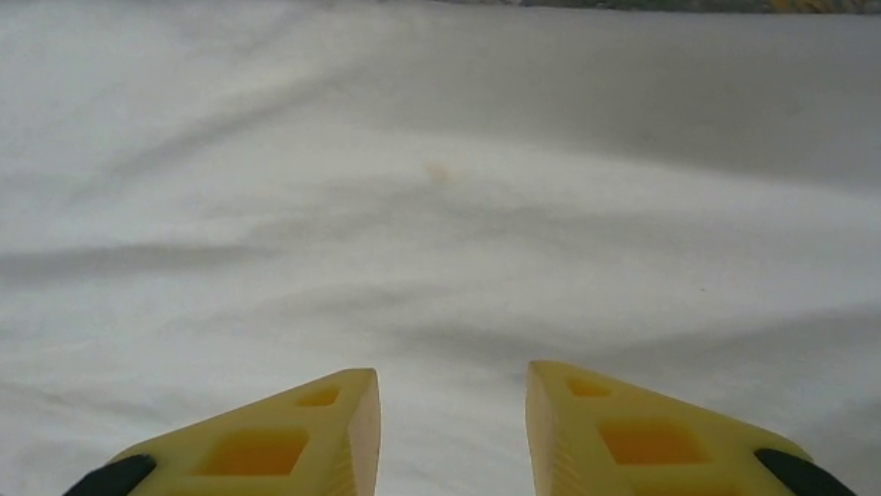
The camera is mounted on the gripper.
The gap between the jaw tips and the white cloth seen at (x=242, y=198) is about 10.3 cm.
